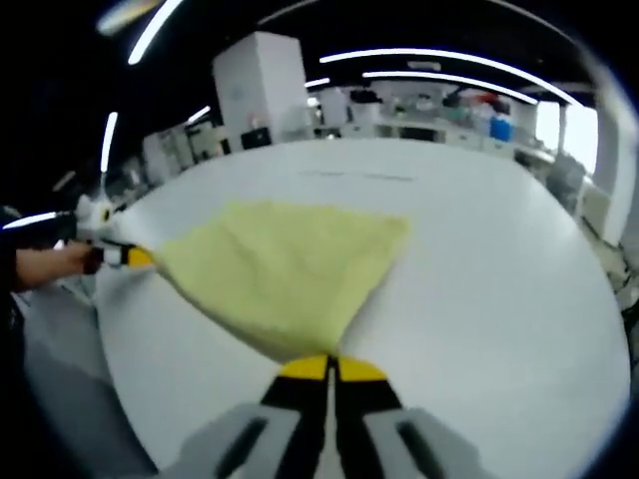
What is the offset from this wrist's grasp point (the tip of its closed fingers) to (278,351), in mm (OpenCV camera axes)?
(-49, 15, 16)

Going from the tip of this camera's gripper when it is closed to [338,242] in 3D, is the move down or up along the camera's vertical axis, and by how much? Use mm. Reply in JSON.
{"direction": "up", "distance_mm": 72}

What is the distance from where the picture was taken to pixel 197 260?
25.7cm

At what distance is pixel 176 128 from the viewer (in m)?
3.803

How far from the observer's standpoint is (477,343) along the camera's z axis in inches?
4.84

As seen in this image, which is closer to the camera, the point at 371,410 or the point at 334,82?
the point at 371,410

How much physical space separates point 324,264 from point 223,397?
0.509ft

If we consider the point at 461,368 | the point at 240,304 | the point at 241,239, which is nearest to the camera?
the point at 461,368

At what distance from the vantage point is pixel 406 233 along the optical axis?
24.2cm

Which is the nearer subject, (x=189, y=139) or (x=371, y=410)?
(x=371, y=410)

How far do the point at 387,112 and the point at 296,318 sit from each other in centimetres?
514.6

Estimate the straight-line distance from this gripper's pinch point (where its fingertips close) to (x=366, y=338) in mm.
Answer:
27

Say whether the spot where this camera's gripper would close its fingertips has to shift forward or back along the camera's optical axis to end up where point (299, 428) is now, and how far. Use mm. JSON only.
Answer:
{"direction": "back", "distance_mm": 76}

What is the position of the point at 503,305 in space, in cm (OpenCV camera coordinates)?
(16.4, 4.5, 14.0)

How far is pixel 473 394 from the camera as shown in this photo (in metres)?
0.094

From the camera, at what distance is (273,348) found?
0.146m

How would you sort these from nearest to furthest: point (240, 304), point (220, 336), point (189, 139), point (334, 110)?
point (220, 336), point (240, 304), point (334, 110), point (189, 139)

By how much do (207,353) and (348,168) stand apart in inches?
19.62

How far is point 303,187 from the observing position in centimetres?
42.6

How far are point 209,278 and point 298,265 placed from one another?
11.4 centimetres

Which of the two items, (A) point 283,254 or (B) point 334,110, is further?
(B) point 334,110

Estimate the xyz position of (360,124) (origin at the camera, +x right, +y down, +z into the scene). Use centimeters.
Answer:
(36.7, -147.7, 195.2)

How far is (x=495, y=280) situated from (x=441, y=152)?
657mm

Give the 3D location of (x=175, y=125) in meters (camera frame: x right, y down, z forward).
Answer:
(-4.219, -3.680, 3.743)

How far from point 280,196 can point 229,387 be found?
357mm

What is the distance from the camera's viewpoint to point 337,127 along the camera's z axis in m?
2.077

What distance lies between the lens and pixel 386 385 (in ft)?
0.252
